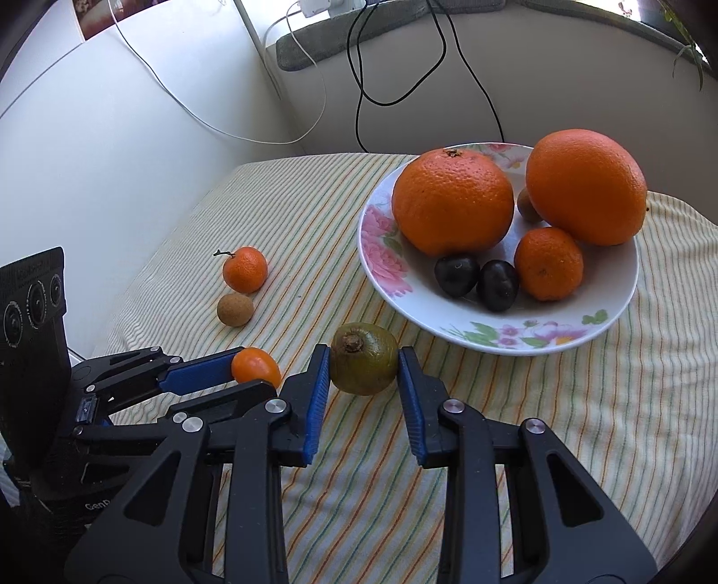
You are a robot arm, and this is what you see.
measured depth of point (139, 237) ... 323 millimeters.
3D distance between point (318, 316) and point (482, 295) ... 101 millimeters.
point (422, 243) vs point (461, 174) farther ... Point (422, 243).
